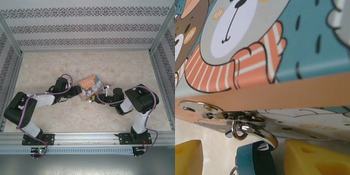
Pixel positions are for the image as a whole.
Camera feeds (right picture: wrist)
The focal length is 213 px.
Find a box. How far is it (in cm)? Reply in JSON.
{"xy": [296, 19], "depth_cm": 4.2}
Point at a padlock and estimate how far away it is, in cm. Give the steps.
Location: (256, 172)
Edges: (237, 172), (275, 166)
Size in pixels = √((275 - 237)² + (172 - 166)²) = 38 px
Physical size ≈ 1.9 cm
Depth = focal length × physical size / size in pixels = 213 × 1.9 / 38 = 10.7 cm
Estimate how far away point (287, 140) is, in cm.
8.9
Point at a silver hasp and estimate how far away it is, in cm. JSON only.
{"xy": [211, 110], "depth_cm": 7.5}
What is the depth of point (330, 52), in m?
0.03
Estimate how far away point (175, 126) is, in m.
0.23
